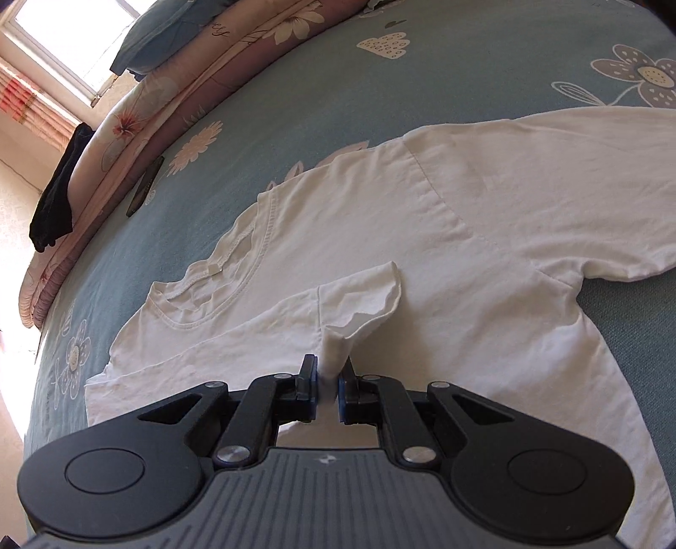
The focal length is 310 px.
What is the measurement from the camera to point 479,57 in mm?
242

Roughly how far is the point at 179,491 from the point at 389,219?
0.195m

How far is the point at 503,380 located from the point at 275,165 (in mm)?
299

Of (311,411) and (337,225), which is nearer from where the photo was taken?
(311,411)

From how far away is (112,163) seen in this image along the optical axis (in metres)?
0.648

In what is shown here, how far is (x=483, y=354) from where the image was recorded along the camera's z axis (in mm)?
140

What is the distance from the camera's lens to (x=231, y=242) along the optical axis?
0.289 meters

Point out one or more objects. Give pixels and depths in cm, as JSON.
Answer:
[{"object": "white T-shirt", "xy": [465, 237], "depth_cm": 17.0}]

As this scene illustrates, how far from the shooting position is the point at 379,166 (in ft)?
0.758

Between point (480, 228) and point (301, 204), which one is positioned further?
point (301, 204)

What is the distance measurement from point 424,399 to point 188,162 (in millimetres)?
577

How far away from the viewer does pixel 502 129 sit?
0.188 meters

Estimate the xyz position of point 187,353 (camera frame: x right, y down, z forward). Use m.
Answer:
(-0.128, 0.058, 0.264)

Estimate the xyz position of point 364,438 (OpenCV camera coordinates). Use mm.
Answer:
(17, 68, 133)

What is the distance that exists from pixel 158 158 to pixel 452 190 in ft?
2.411

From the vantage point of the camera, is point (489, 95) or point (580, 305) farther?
point (489, 95)

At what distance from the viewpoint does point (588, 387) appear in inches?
4.05

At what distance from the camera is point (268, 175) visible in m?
0.320
